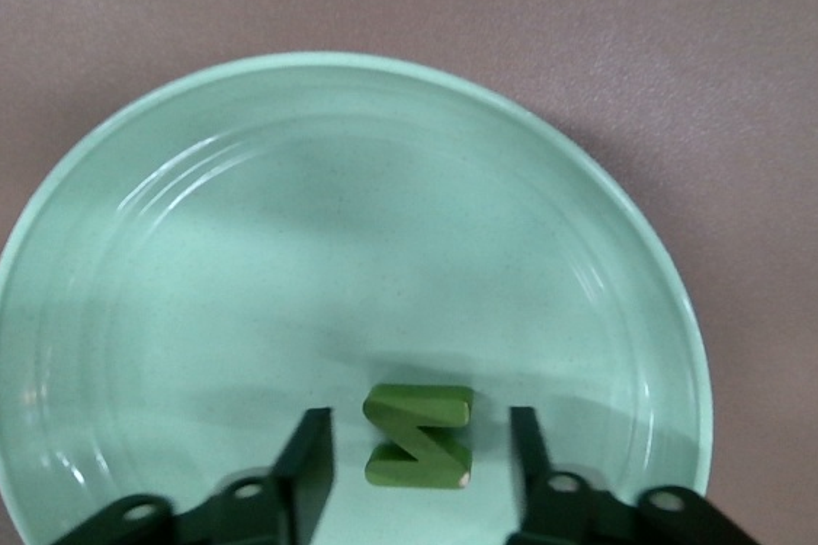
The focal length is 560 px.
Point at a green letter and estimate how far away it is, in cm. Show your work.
Location: (413, 416)
Edge pixels: (418, 385), (418, 486)
Size in pixels = 486 - 385 = 101 px
Actual size ~ 2.9 cm
Distance = focal length * actual size / size in pixels = 560 * 2.9 / 101 = 16.1 cm
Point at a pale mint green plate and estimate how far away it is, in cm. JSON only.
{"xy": [294, 231], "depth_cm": 16.1}
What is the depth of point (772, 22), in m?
0.147
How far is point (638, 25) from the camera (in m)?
0.149
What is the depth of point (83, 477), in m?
0.170
